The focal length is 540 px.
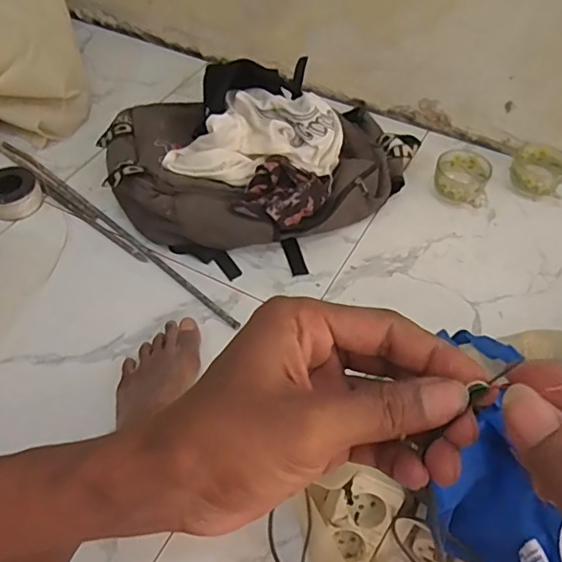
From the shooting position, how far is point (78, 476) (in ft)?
0.673

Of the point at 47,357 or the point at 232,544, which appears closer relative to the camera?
the point at 232,544

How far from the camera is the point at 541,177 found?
867mm

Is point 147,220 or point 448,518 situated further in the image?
point 147,220

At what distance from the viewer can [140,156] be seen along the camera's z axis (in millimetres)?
805

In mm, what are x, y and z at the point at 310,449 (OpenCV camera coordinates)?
(10, 59, 189)

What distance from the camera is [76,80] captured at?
992mm

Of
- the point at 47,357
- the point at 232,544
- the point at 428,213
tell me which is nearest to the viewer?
the point at 232,544

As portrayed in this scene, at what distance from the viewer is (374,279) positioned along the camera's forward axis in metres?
0.791

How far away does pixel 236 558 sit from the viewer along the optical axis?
0.565m

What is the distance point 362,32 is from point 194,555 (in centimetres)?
82.4

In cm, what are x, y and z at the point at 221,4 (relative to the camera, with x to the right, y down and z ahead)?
(-11.7, -54.2, 105.3)

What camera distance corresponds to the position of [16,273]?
792 millimetres

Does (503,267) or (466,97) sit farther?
(466,97)

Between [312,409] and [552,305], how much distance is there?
687mm

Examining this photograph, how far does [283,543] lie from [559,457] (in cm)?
47.1

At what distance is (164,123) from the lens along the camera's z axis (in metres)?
0.882

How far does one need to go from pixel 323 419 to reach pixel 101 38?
1260mm

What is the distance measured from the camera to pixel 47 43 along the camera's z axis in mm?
923

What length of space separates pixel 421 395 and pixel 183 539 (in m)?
0.460

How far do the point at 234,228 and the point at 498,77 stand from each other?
19.70 inches

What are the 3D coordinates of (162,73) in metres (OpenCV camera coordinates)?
(-0.252, -0.444, 1.148)

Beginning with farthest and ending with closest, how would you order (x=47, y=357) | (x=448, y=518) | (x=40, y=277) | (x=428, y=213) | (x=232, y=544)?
(x=428, y=213)
(x=40, y=277)
(x=47, y=357)
(x=232, y=544)
(x=448, y=518)
